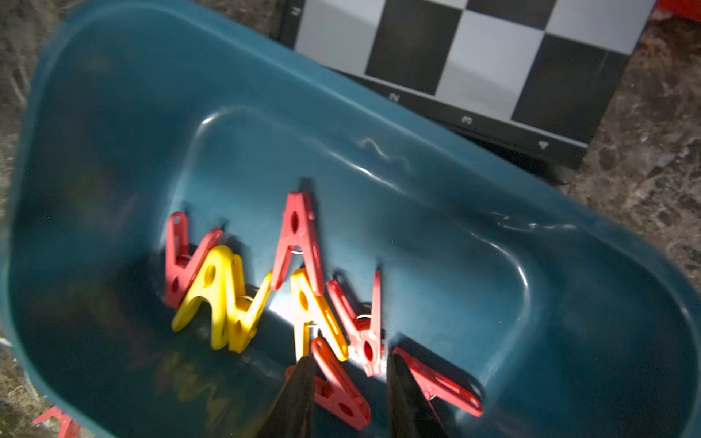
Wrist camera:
Which is further into the scene, the surface at x=449, y=312 or the surface at x=57, y=46?
a: the surface at x=57, y=46
b: the surface at x=449, y=312
=> b
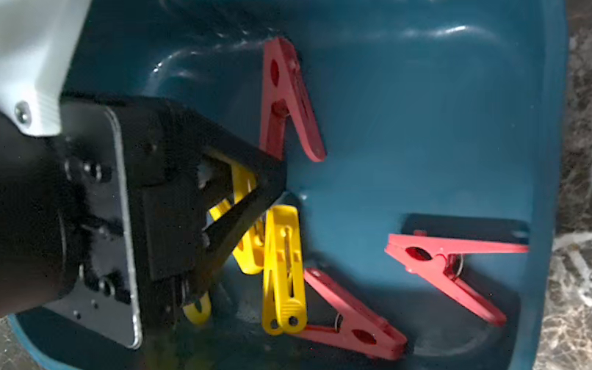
Which is further into the scene, the surface at x=143, y=323 or the surface at x=226, y=66?
a: the surface at x=226, y=66
b: the surface at x=143, y=323
=> a
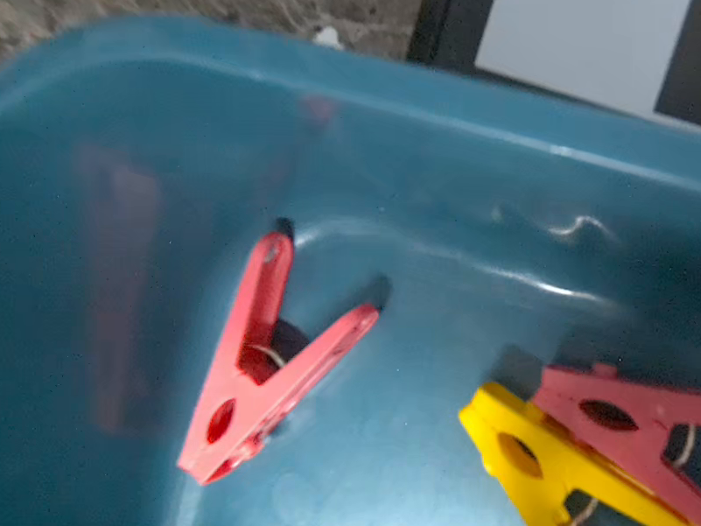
Which is further into the scene, the surface at x=614, y=96 or the surface at x=97, y=288?
a: the surface at x=97, y=288
b: the surface at x=614, y=96
=> a
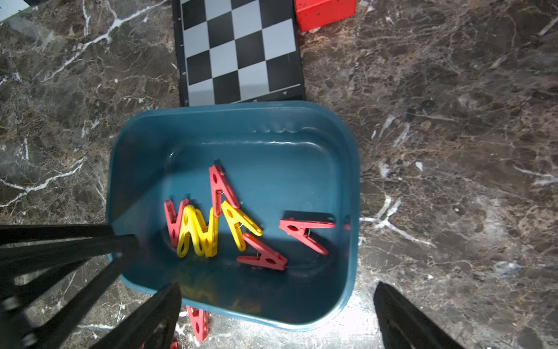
Which is further into the scene, the surface at x=92, y=182 or the surface at x=232, y=211?
a: the surface at x=232, y=211
b: the surface at x=92, y=182
=> b
